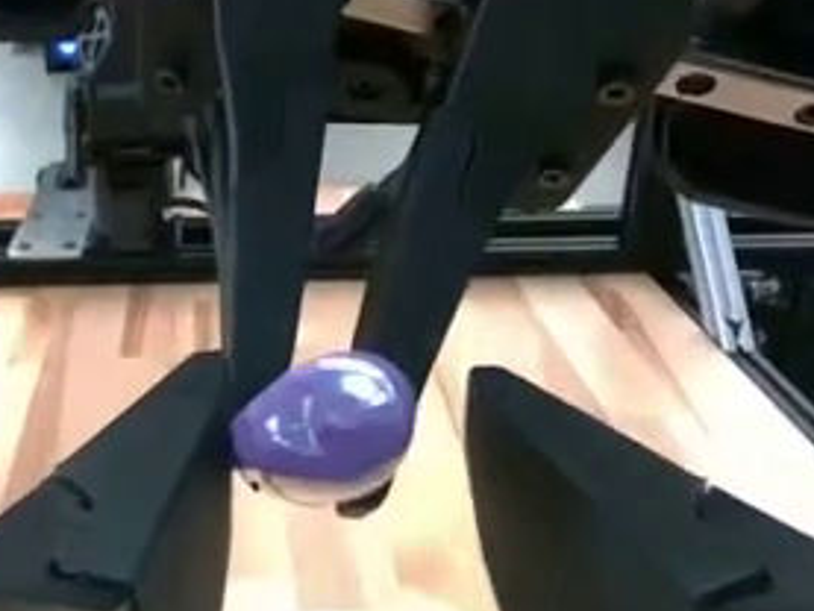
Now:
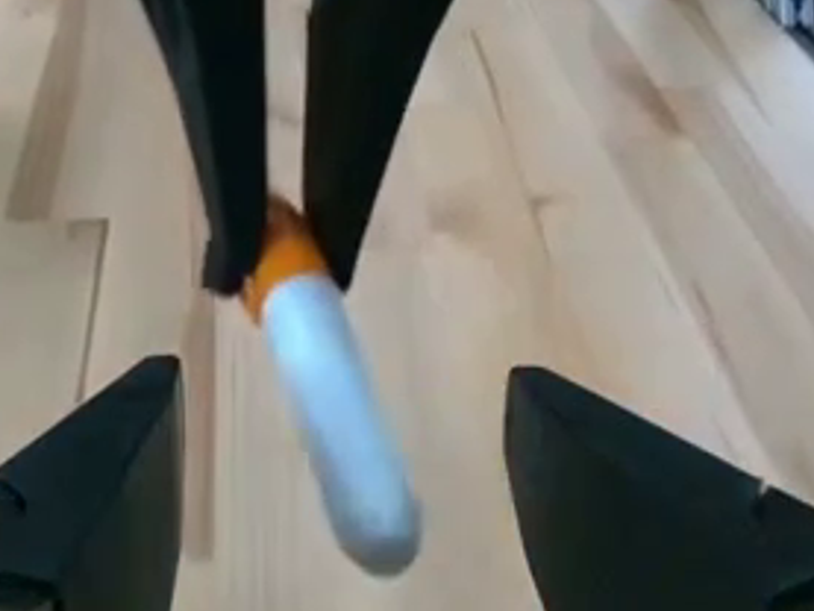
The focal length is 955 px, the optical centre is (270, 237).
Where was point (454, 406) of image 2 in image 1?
out of view
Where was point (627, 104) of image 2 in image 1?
hidden
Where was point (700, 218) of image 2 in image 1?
hidden
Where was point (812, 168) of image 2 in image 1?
[766, 502]
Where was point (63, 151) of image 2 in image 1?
hidden
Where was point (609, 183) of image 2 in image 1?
hidden
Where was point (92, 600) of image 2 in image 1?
on the gripper
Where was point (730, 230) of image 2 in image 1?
hidden
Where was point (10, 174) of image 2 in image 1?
out of view
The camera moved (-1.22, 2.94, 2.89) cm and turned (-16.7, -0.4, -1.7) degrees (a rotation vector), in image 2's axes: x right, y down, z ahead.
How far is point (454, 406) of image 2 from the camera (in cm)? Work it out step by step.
In image 1: out of view, so can't triangulate
Estimated depth ≈ 31.6 cm
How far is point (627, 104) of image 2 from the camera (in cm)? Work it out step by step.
In image 1: hidden, so can't triangulate
Estimated depth ≈ 46.3 cm
